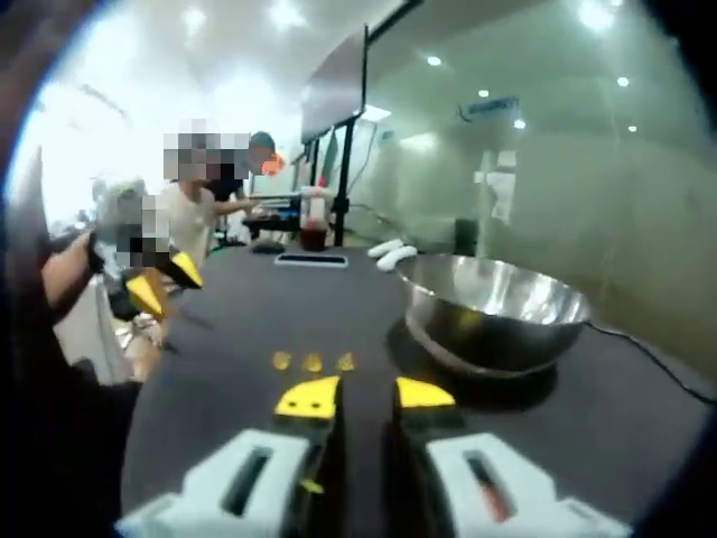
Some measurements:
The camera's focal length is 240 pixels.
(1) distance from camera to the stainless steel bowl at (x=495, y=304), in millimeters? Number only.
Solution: 256
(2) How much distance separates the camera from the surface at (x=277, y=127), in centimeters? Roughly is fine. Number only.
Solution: 239
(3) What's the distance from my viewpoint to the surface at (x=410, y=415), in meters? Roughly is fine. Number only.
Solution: 0.08
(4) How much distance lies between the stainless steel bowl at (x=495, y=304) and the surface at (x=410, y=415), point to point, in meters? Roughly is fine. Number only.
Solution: 0.23
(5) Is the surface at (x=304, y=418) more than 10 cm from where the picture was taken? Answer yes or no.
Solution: No.
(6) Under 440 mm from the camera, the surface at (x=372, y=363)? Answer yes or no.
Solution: Yes.
